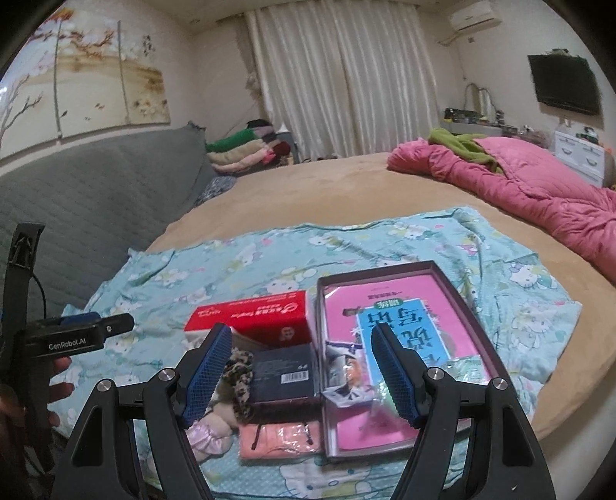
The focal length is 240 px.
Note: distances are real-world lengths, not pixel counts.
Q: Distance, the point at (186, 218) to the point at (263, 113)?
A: Roughly 6.8 feet
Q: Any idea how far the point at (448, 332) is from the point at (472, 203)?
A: Roughly 2.0 feet
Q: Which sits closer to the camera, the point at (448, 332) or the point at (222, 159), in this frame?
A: The point at (448, 332)
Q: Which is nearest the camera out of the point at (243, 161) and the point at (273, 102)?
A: The point at (243, 161)
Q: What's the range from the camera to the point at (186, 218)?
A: Roughly 3.5 feet
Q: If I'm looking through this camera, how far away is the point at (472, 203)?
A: Roughly 2.1 feet
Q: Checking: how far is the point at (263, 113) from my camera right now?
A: Roughly 7.9 feet
